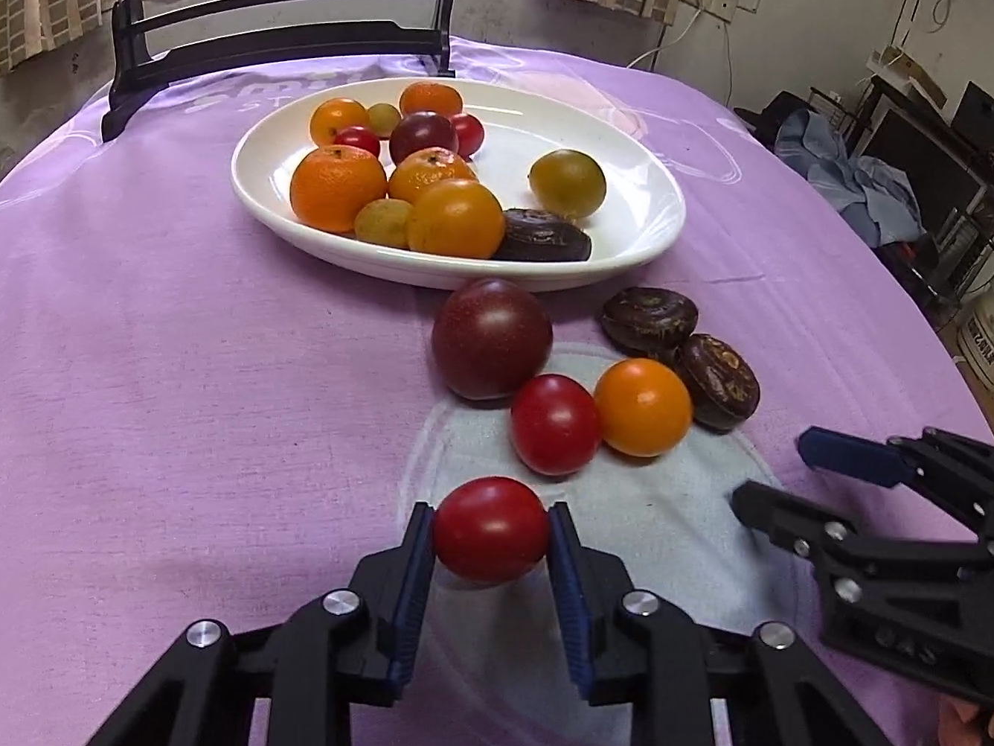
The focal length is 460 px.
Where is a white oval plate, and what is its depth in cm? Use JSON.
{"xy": [626, 190], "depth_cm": 26.0}
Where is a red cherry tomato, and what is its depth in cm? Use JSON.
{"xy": [490, 529], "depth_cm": 10.7}
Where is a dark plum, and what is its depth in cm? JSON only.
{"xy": [492, 337], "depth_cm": 14.2}
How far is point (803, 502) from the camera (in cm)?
12.5
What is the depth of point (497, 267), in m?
0.153
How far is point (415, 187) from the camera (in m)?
0.184
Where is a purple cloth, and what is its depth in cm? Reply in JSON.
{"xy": [124, 362], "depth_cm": 14.3}
